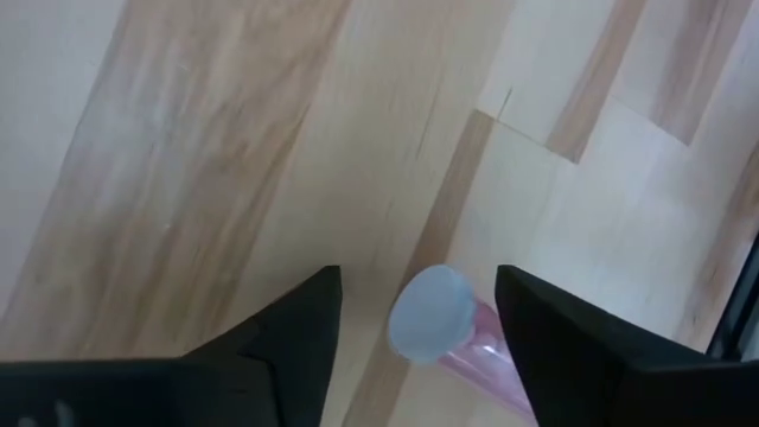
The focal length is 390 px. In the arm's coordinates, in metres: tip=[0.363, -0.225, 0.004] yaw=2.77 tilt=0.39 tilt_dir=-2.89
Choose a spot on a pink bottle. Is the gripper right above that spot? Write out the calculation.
Pink bottle: pixel (457, 344)
Where the gripper would land: (408, 276)
Gap right in the picture ≈ 0.014 m
Gap up in the picture ≈ -0.021 m
Picture right, in the arm's axes = (cos(yaw), sin(yaw)) = (cos(2.77), sin(2.77)) = (-0.932, 0.363)
Picture up, in the arm's axes = (-sin(yaw), cos(yaw)) = (-0.363, -0.932)
Move = gap right · picture right + gap up · picture up = 0.014 · (-0.932, 0.363) + (-0.021) · (-0.363, -0.932) = (-0.005, 0.025) m
Target = tip + move = (0.363, -0.225) + (-0.005, 0.025) = (0.358, -0.200) m
Distance to move = √((-0.005)² + 0.025²) = 0.025 m
Lined up (within 0.02 m)? 0.025 ≥ 0.02, so no
